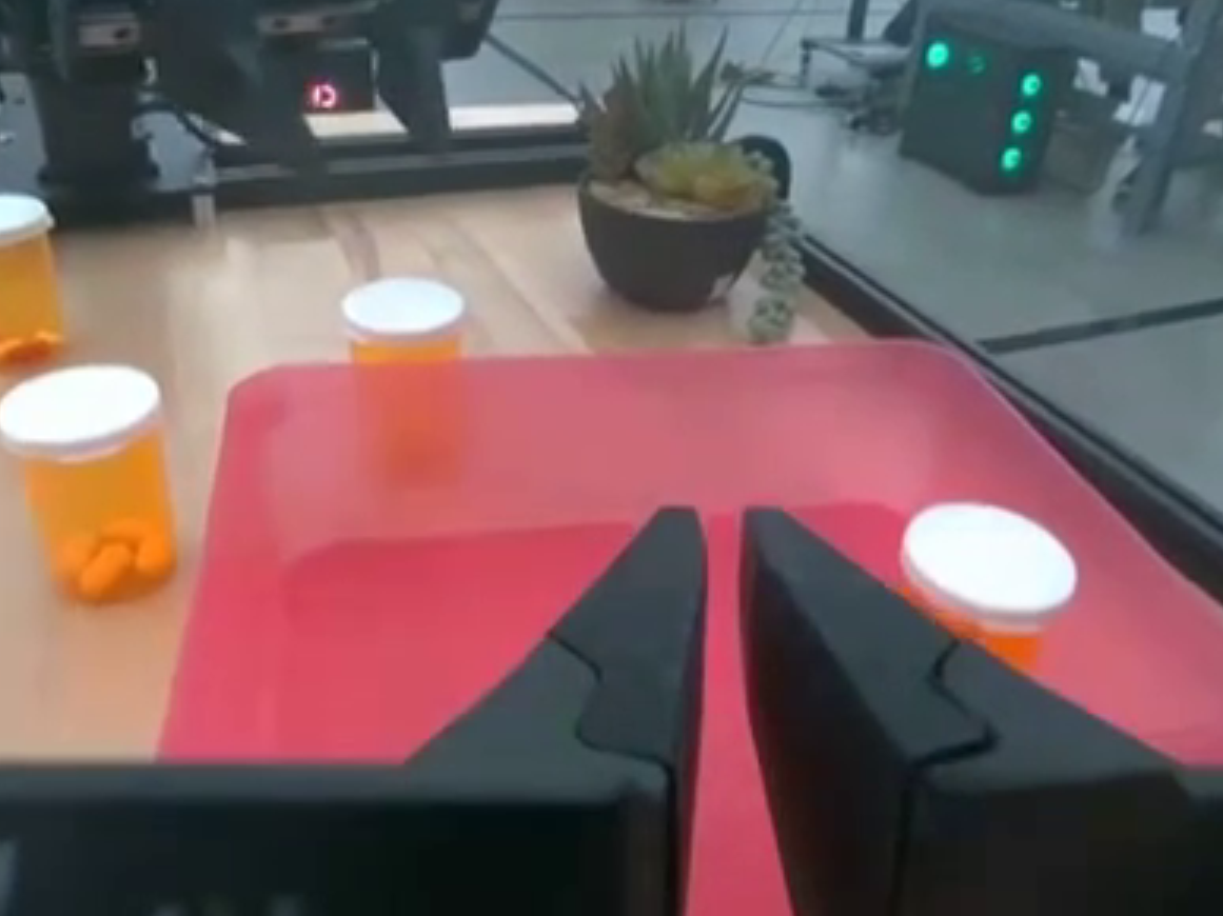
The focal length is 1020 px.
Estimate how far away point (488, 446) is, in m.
0.358
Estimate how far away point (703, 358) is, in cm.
36.7
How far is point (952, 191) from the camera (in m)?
3.501
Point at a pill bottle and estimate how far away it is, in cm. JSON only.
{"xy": [80, 415], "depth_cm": 30.1}
